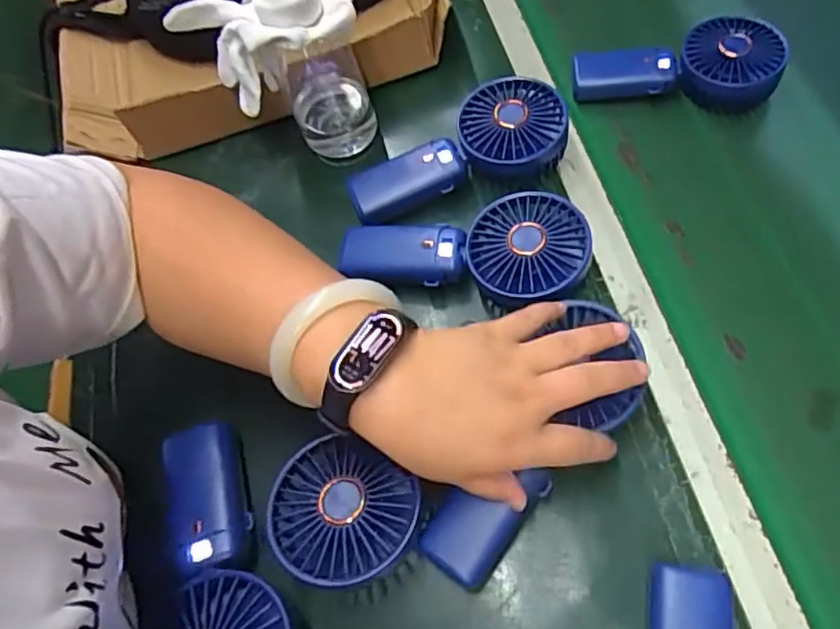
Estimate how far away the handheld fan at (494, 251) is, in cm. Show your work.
Edge pixels: (343, 274), (591, 234)
Actual span ≈ 18.7 cm
Span in the image = √((591 - 343)² + (274 - 234)²) = 251 px
Focal length ≈ 620 px
Distance from the camera = focal length · actual span / span in the image = 620 · 18.7 / 251 = 46.2 cm
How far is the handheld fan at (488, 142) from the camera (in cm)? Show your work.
Edge pixels: (349, 181), (567, 115)
Actual span ≈ 18.6 cm
Span in the image = √((567 - 349)² + (181 - 115)²) = 228 px
Distance from the camera = focal length · actual span / span in the image = 620 · 18.6 / 228 = 50.6 cm
